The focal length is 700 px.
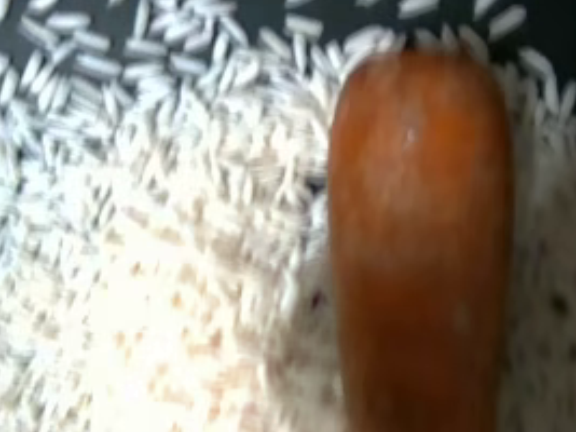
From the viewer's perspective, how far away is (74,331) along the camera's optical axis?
0.431 ft

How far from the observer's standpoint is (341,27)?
0.387 ft

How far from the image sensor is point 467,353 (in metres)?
0.112

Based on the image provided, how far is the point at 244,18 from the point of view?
119 mm

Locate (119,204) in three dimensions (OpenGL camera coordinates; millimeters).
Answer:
(-29, 2, -126)

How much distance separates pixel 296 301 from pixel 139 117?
4.2cm

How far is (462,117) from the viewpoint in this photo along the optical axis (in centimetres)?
10.3

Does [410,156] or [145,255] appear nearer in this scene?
[410,156]

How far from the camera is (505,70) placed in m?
0.117

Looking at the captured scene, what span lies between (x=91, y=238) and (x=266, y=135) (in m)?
0.036

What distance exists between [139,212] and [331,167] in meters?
0.036

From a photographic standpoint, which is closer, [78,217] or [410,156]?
[410,156]

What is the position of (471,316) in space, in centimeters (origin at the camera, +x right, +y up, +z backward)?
(3.0, -1.6, -11.0)

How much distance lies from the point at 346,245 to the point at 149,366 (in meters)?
0.046

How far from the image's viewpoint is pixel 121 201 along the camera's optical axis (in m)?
0.126

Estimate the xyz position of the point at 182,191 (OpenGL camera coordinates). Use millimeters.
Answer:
(-18, 4, -125)

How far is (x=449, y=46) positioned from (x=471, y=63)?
0.037 feet

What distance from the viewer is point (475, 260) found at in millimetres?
108

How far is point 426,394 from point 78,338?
6.4 cm

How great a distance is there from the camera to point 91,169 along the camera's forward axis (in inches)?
4.94

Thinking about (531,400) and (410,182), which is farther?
(531,400)
